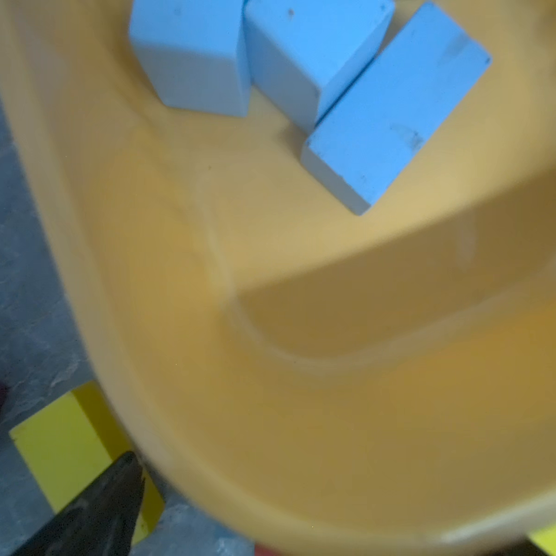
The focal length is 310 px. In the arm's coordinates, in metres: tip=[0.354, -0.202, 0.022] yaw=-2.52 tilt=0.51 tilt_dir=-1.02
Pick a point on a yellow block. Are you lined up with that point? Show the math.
Yellow block: pixel (69, 441)
Where the gripper would land: (274, 434)
Offset right in the image ≈ -0.065 m
Offset up in the image ≈ 0.004 m
Image right, in the arm's axes = (cos(yaw), sin(yaw)) = (cos(-2.52), sin(-2.52)) = (-0.813, -0.582)
Image up, in the arm's axes = (-sin(yaw), cos(yaw)) = (0.582, -0.813)
Move = offset right * image right + offset up * image up = -0.065 * (-0.813, -0.582) + 0.004 * (0.582, -0.813) = (0.055, 0.035) m
Target = tip + move = (0.354, -0.202) + (0.055, 0.035) = (0.409, -0.167) m
Length of the move = sqrt(0.055^2 + 0.035^2) = 0.065 m
Lined up (within 0.02 m)? 0.065 >= 0.02, so no
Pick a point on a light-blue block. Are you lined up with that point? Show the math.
Light-blue block: pixel (406, 93)
Where the gripper would land: (274, 434)
Offset right in the image ≈ 0.041 m
Offset up in the image ≈ 0.106 m
Image right, in the arm's axes = (cos(yaw), sin(yaw)) = (cos(-2.52), sin(-2.52)) = (-0.813, -0.582)
Image up, in the arm's axes = (-sin(yaw), cos(yaw)) = (0.582, -0.813)
Move = offset right * image right + offset up * image up = 0.041 * (-0.813, -0.582) + 0.106 * (0.582, -0.813) = (0.028, -0.110) m
Target = tip + move = (0.354, -0.202) + (0.028, -0.110) = (0.382, -0.312) m
Length of the move = sqrt(0.028^2 + (-0.110)^2) = 0.114 m
Lined up (within 0.02 m)? 0.114 >= 0.02, so no
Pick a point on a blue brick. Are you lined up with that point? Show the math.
Blue brick: pixel (186, 35)
Where the gripper would land: (274, 434)
Offset right in the image ≈ -0.023 m
Offset up in the image ≈ 0.112 m
Image right, in the arm's axes = (cos(yaw), sin(yaw)) = (cos(-2.52), sin(-2.52)) = (-0.813, -0.582)
Image up, in the arm's axes = (-sin(yaw), cos(yaw)) = (0.582, -0.813)
Move = offset right * image right + offset up * image up = -0.023 * (-0.813, -0.582) + 0.112 * (0.582, -0.813) = (0.084, -0.078) m
Target = tip + move = (0.354, -0.202) + (0.084, -0.078) = (0.438, -0.280) m
Length of the move = sqrt(0.084^2 + (-0.078)^2) = 0.115 m
Lined up (within 0.02 m)? 0.115 >= 0.02, so no
